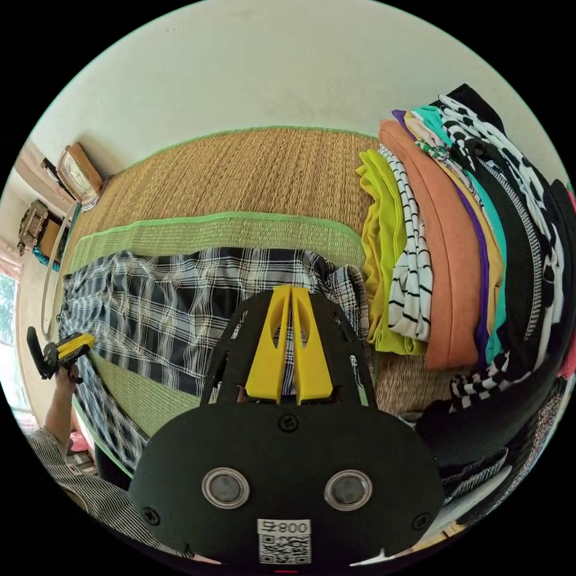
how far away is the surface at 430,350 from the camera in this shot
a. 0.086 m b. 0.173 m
a
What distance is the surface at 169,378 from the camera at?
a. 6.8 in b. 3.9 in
a
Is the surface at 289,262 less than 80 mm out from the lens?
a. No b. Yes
a
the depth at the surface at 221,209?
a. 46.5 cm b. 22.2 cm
b
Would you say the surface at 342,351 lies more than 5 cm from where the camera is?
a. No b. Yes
b
